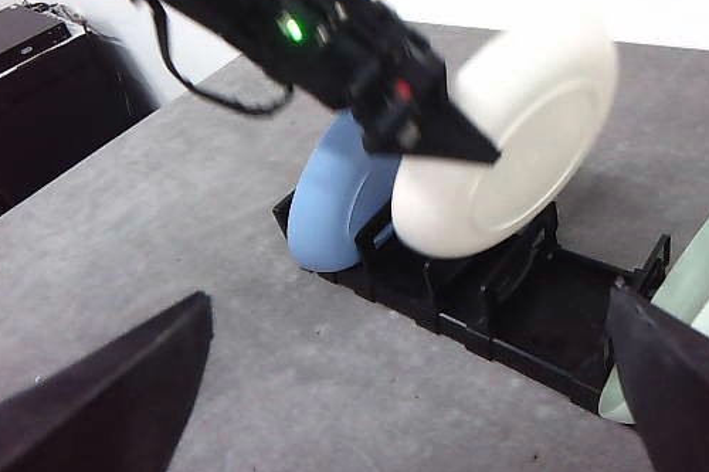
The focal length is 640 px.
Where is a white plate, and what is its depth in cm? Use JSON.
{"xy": [535, 90], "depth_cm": 34.9}
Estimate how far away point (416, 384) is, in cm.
49.7
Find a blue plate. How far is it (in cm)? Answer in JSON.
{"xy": [346, 182], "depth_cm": 48.8}
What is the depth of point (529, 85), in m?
0.346
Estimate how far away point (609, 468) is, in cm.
41.4
